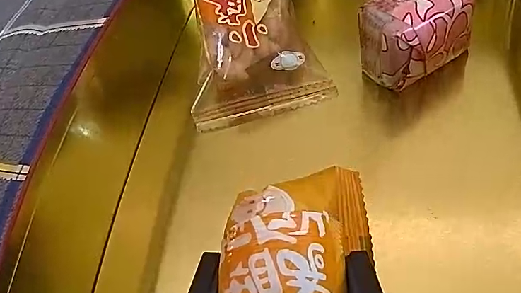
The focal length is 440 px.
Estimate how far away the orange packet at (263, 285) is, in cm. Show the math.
Real size ≈ 3.0 cm
Edges: (219, 283), (345, 291)
Size in the image = √((345 − 219)² + (291 − 283)²) = 126 px
Depth = focal length × real size ÷ size in the image = 440 × 3.0 ÷ 126 = 10.5 cm
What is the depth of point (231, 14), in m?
0.164
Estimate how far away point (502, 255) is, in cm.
12.9
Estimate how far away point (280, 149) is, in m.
0.167
